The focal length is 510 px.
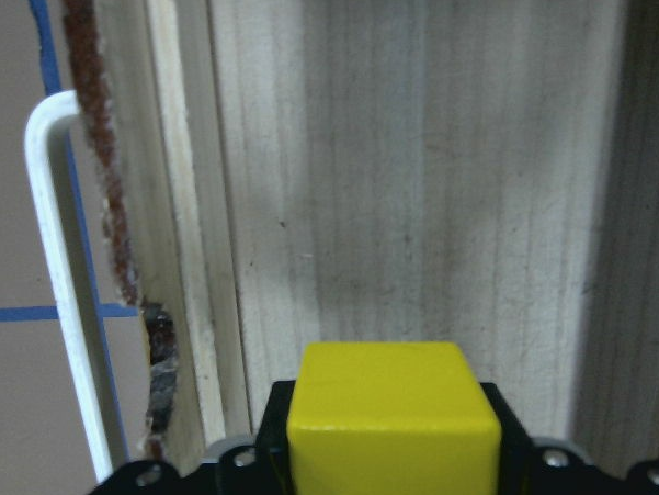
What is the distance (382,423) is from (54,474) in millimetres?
374

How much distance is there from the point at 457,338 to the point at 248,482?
14.0 centimetres

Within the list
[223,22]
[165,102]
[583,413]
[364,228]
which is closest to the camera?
[165,102]

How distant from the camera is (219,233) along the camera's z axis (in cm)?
19.2

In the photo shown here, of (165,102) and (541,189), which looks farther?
(541,189)

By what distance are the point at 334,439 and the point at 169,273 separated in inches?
3.12

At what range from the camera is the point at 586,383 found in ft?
0.754

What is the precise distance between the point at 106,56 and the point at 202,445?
136 millimetres

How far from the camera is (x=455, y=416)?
0.381 feet

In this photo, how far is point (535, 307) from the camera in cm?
21.8

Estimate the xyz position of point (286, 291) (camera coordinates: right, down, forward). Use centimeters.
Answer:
(-1.8, 1.9, 21.6)

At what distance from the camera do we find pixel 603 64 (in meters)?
0.189

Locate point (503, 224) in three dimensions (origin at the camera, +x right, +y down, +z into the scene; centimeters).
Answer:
(7.1, -0.9, 20.7)

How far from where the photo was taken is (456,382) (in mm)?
130

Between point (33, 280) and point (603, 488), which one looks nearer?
point (603, 488)

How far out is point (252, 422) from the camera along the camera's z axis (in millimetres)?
234

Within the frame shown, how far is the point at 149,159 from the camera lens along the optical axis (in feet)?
0.487

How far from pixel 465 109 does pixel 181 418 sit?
5.97 inches

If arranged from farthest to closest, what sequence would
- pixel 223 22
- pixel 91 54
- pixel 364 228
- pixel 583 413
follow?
pixel 583 413 → pixel 364 228 → pixel 223 22 → pixel 91 54

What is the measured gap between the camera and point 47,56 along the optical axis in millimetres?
300

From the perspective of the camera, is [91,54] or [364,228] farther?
[364,228]

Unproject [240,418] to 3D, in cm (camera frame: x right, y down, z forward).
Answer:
(-3.8, 7.4, 21.9)

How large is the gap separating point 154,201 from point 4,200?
0.766ft
